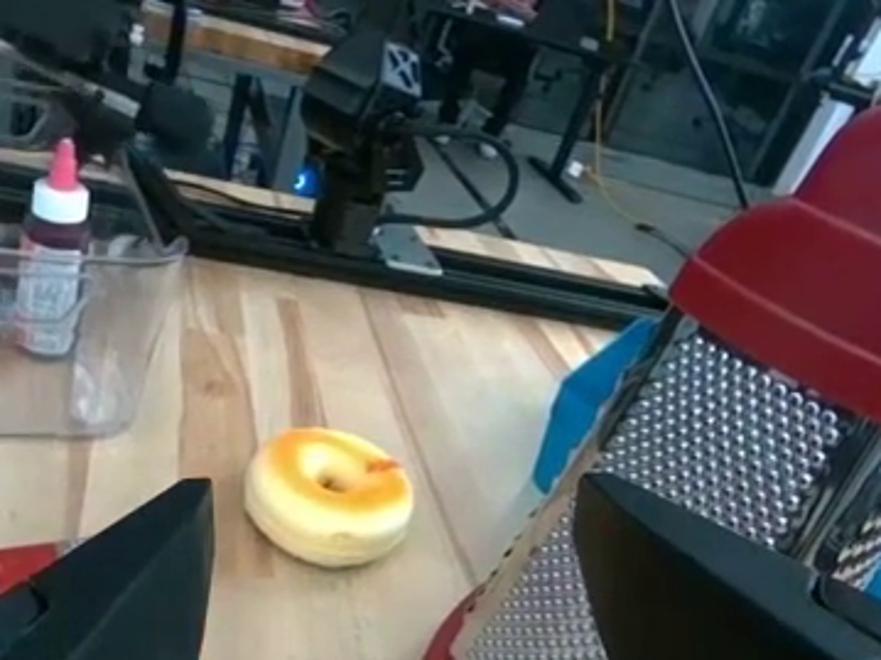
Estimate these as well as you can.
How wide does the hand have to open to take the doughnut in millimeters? Around 80 millimeters.
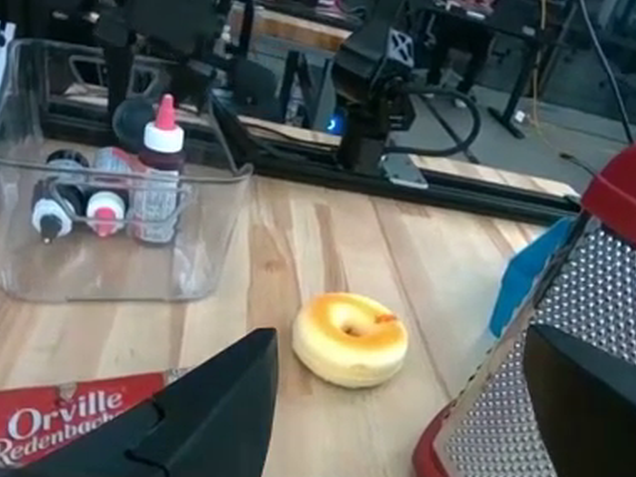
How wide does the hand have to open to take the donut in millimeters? Around 81 millimeters.
